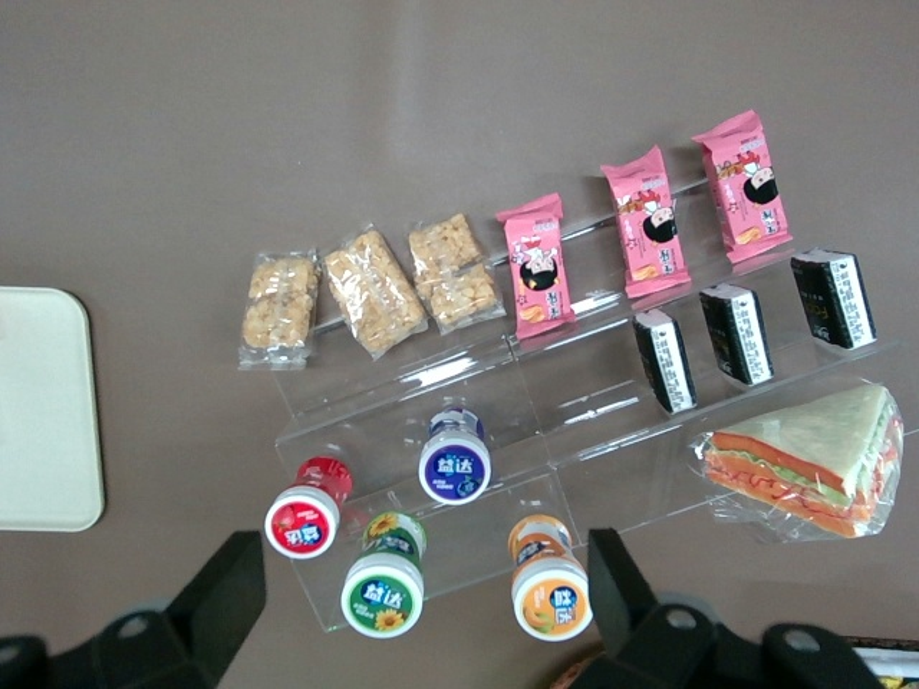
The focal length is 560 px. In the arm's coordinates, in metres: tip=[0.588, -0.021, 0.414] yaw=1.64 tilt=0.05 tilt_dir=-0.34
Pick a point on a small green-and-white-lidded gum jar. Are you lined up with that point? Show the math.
Small green-and-white-lidded gum jar: pixel (382, 590)
Going straight down, the gripper lands at: (465, 328)
Offset right in the image ≈ -0.052 m
Offset up in the image ≈ -0.144 m
Image right, in the arm's axes = (cos(yaw), sin(yaw)) = (cos(1.64), sin(1.64)) = (-0.069, 0.998)
Image up, in the arm's axes = (-sin(yaw), cos(yaw)) = (-0.998, -0.069)
Move = offset right · image right + offset up · image up = -0.052 · (-0.069, 0.998) + (-0.144) · (-0.998, -0.069) = (0.147, -0.042) m
New position = tip + move = (0.588, -0.021) + (0.147, -0.042) = (0.735, -0.063) m
Distance to move = √(0.147² + (-0.042)²) = 0.153 m
Lined up (within 0.02 m)? 0.153 ≥ 0.02, so no
